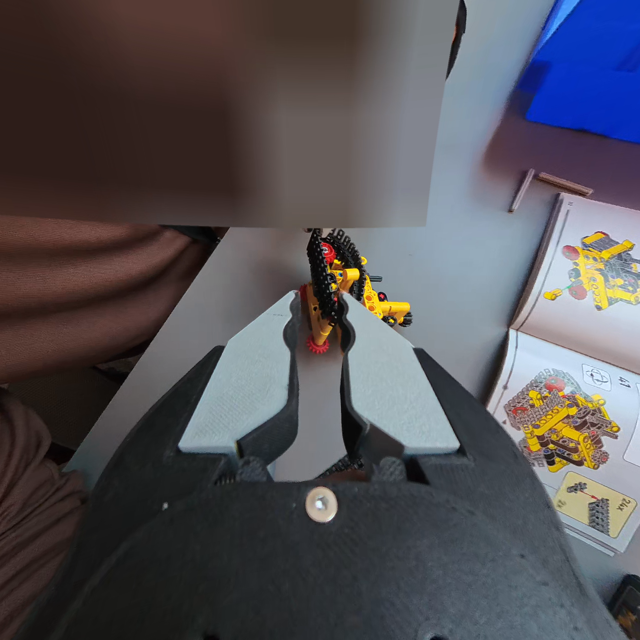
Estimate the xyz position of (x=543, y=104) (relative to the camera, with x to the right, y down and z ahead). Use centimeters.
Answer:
(18.1, -17.5, 21.7)

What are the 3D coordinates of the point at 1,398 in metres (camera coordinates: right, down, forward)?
(-0.291, 0.071, 0.245)

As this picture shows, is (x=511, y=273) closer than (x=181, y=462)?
No

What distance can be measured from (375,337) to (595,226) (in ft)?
0.740

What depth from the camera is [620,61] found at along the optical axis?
173 millimetres

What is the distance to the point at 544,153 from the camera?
228 millimetres

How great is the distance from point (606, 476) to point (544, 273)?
13.7cm

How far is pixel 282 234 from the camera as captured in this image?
0.265 meters

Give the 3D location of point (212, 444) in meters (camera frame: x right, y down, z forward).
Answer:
(-0.026, 0.030, 0.064)

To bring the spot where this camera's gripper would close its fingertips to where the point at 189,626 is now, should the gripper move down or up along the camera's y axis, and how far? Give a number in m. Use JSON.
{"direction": "down", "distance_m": 0.056}

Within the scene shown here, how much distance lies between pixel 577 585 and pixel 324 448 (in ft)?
0.627

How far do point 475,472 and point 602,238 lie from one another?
24.2 centimetres

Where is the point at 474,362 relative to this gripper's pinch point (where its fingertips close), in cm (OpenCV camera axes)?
(12.1, 4.7, 5.7)

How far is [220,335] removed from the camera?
0.848ft

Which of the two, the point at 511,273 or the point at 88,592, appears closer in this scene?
the point at 88,592

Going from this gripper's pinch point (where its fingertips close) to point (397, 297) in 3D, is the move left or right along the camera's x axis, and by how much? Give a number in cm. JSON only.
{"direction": "right", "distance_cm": 6.7}

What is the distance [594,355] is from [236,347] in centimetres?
24.6

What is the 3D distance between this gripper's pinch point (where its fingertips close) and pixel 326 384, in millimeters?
104

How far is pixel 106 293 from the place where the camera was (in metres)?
0.239

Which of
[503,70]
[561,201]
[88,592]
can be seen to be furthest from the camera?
[503,70]

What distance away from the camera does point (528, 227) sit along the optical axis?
22.0 cm

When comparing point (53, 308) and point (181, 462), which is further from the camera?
point (53, 308)

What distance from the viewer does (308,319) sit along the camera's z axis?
0.239 metres

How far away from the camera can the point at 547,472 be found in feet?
0.594

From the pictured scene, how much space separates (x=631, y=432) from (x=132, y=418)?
1.276 feet

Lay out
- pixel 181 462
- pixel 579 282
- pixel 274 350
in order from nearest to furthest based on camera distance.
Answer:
pixel 181 462 < pixel 274 350 < pixel 579 282

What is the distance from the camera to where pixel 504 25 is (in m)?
0.257
